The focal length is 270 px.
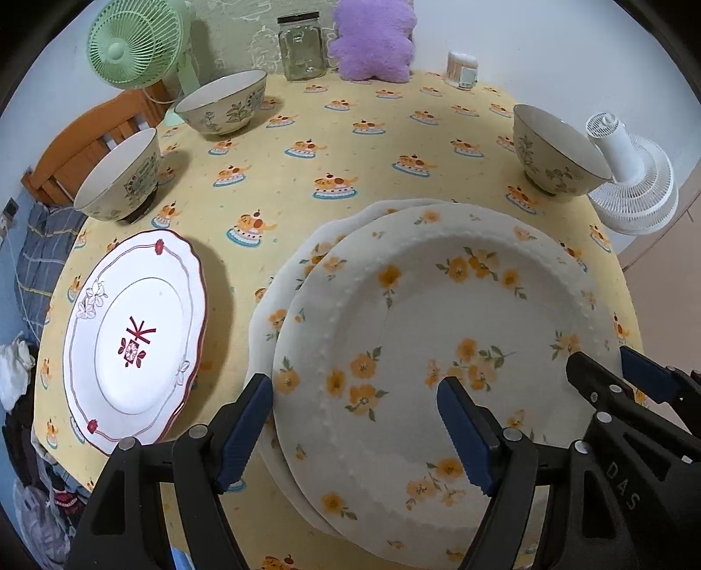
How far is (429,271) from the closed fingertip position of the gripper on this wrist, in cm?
6.6

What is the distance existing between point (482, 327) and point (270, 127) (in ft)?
1.066

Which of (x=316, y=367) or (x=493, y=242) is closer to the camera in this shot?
(x=316, y=367)

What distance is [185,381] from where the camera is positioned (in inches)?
4.88

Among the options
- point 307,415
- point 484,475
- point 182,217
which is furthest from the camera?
point 182,217

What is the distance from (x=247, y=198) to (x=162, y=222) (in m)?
0.100

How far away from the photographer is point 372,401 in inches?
4.64

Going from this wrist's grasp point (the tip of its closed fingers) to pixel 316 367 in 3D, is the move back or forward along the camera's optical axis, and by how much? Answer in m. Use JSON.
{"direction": "back", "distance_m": 0.023}

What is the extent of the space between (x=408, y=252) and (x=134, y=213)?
11.59 inches

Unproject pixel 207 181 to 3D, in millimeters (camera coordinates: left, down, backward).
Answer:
(157, -134, -236)

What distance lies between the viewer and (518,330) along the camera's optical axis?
0.425ft

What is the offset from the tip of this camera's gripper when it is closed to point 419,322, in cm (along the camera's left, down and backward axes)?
(-3.3, -2.7, -0.3)

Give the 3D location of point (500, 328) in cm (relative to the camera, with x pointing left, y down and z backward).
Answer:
(-8.0, 1.2, -13.2)

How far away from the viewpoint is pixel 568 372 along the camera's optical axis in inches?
4.24

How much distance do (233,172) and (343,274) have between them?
20.8 centimetres

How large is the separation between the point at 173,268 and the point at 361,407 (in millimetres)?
164

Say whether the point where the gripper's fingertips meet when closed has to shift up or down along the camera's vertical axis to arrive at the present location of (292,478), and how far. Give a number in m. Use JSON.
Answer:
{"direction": "down", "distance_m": 0.040}

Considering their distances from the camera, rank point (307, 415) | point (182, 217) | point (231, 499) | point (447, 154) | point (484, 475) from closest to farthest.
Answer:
point (484, 475), point (307, 415), point (231, 499), point (182, 217), point (447, 154)

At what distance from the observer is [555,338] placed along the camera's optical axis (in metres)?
0.121

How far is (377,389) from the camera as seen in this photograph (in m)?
0.120

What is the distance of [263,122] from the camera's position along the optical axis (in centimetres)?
28.2

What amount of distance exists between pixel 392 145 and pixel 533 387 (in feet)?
0.839

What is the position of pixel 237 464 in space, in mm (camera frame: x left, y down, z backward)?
(36, 49, -67)

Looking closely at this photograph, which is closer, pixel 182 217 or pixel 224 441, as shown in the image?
pixel 224 441

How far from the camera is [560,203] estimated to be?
218 millimetres

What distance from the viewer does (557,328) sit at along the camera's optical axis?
12.1 cm
